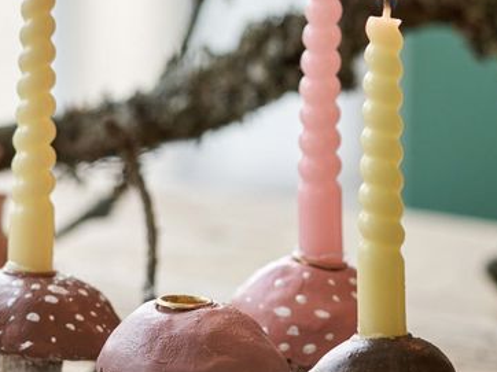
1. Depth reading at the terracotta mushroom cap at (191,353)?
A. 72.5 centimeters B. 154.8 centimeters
A. 72.5 centimeters
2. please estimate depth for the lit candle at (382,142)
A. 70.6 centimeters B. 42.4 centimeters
A. 70.6 centimeters
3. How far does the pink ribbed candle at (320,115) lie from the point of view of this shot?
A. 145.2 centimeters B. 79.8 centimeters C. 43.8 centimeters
B. 79.8 centimeters
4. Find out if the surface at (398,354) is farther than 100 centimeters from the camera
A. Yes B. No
B. No
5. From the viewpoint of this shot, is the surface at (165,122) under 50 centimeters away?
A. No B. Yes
A. No
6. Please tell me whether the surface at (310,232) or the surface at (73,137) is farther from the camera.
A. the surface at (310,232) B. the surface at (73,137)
B. the surface at (73,137)
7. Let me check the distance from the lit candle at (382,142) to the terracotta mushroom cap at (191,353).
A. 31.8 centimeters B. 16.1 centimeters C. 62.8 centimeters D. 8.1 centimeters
D. 8.1 centimeters
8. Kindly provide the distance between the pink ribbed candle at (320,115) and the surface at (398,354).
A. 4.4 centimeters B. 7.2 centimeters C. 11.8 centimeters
C. 11.8 centimeters
